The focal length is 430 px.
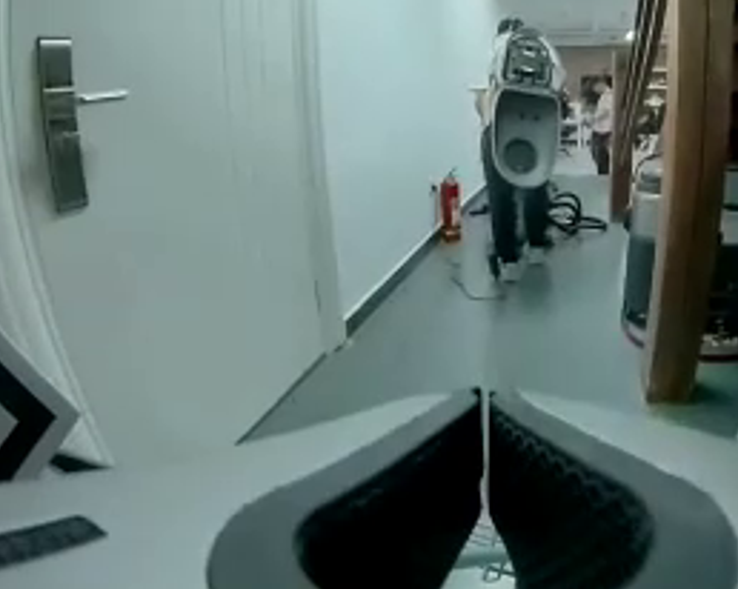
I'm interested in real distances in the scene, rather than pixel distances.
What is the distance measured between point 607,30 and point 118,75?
15.946 ft

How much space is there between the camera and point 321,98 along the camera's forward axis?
1.796 m

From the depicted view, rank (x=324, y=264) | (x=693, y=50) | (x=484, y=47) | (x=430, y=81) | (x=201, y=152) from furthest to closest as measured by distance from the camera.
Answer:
(x=484, y=47) → (x=430, y=81) → (x=324, y=264) → (x=201, y=152) → (x=693, y=50)

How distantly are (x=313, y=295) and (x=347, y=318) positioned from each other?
340 millimetres

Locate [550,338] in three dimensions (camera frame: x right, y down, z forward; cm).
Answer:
(85.7, 24.2, 199.3)

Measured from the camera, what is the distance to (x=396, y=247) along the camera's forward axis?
2727mm

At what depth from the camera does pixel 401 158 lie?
2630 mm

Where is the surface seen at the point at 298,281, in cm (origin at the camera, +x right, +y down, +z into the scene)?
(-29.3, -5.0, 186.7)

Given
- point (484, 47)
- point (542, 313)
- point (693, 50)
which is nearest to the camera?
point (693, 50)

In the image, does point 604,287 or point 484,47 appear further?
point 484,47

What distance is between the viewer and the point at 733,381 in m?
1.397

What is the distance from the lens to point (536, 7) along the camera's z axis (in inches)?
154.87

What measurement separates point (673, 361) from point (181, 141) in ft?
5.875

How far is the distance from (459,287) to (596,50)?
137.14 inches

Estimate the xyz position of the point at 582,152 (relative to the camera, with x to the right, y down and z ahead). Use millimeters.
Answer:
(2149, -1391, 3845)

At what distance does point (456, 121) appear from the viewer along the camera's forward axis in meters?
3.490

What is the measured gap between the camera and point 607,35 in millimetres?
3699

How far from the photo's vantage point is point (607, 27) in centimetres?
365.9

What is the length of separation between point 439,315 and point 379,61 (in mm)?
1453

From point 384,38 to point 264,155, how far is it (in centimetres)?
121.5

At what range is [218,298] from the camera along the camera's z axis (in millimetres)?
1484

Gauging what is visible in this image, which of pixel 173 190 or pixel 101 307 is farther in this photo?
pixel 173 190
